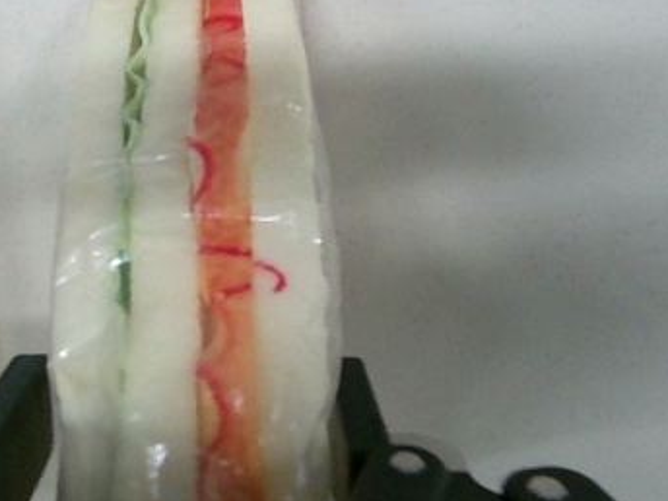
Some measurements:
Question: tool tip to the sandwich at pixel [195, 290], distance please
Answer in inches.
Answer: 1.9 in

